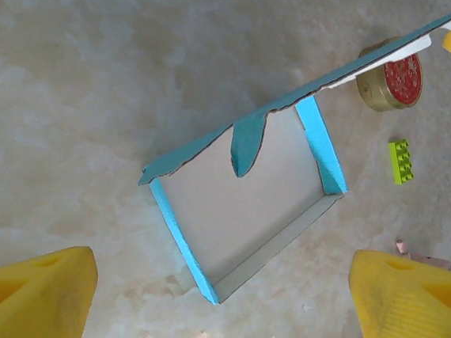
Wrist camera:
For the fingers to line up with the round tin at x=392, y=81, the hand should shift 22.3 cm right.
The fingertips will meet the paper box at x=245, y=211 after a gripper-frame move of 2.4 cm right, 12.5 cm down and 19.2 cm forward.
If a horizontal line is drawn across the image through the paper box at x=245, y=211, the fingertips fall below it.
